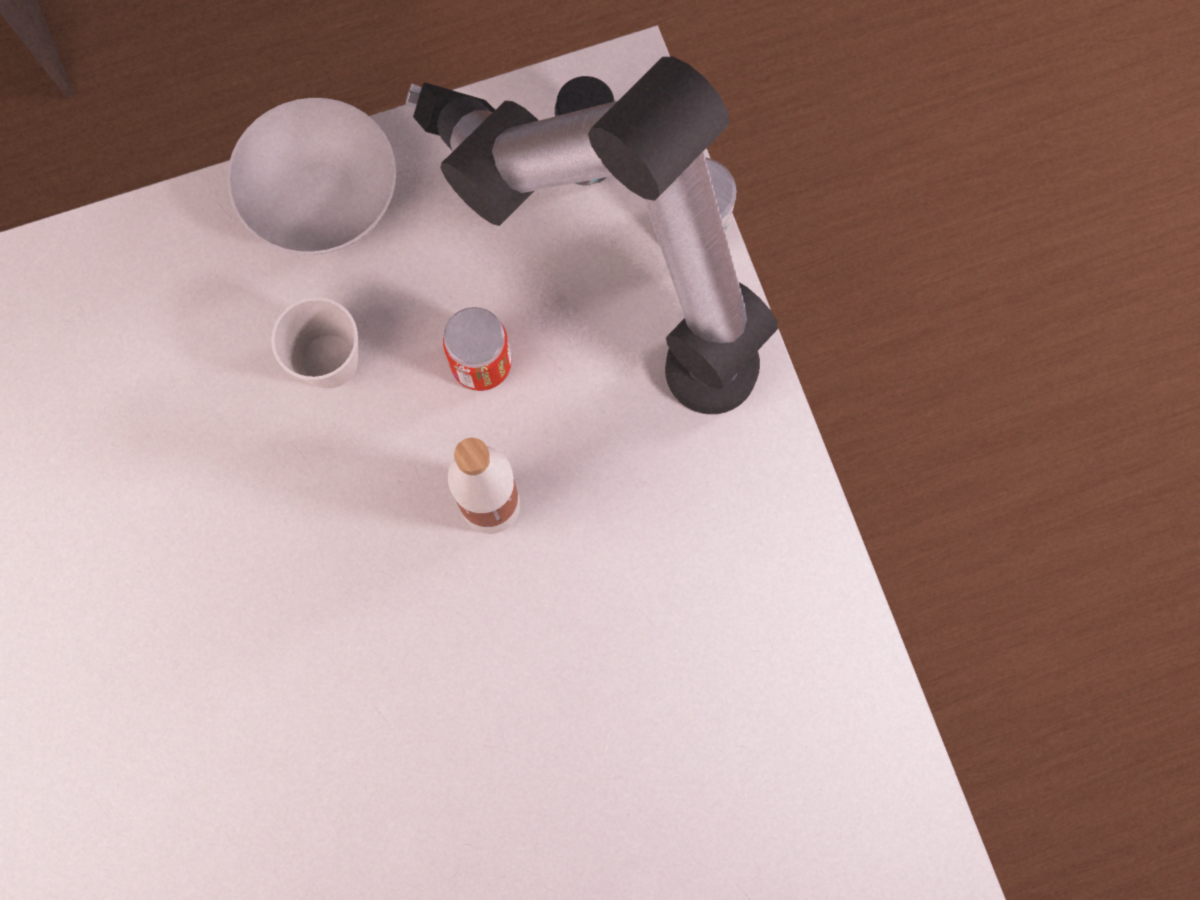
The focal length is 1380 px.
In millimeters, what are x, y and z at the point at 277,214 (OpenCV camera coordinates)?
(-345, -252, 1474)

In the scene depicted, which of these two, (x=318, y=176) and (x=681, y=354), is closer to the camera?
(x=681, y=354)

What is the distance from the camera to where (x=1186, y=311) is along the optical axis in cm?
230.1

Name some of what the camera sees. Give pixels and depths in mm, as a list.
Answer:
- bottle (483, 486): 1239 mm
- cup (317, 342): 1445 mm

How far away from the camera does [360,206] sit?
147.9 centimetres

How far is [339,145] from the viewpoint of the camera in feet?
4.89

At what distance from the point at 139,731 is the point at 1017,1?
6.324 feet

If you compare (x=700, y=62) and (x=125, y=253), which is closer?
(x=125, y=253)

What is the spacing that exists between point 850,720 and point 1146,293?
50.10 inches

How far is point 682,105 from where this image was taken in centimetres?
101.6

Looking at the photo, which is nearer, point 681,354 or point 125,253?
point 681,354

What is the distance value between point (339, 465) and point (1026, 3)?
164.7cm

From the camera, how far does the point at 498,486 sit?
1254 millimetres

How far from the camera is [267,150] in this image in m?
1.48

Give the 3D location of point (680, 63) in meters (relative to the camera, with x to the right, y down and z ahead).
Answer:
(0.060, -0.288, 1.025)

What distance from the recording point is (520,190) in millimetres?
1177

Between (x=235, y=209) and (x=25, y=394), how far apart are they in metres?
0.29

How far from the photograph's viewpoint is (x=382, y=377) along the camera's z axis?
1441 millimetres
